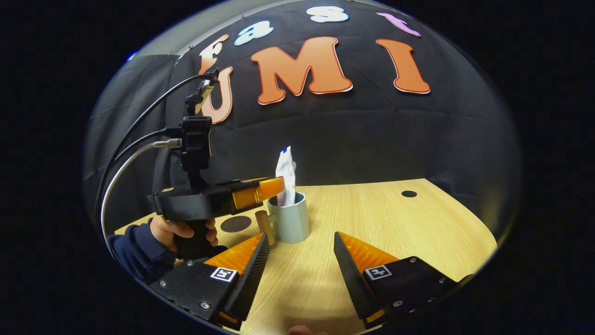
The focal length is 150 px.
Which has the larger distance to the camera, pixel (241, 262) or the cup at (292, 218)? Between pixel (241, 262) and the cup at (292, 218), the object deeper in the scene is the cup at (292, 218).
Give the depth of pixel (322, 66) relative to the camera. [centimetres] The depth of pixel (322, 66) is 38.2 cm.
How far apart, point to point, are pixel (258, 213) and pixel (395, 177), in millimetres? The 3D distance between pixel (258, 213) and pixel (395, 177) comes to 521 mm.
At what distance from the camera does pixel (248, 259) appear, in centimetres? From the viewpoint of this photo, pixel (248, 259) is 9.3 cm away.
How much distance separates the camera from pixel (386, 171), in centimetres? The camera sees pixel (386, 171) at a depth of 49.9 cm.
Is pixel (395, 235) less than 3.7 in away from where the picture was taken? No
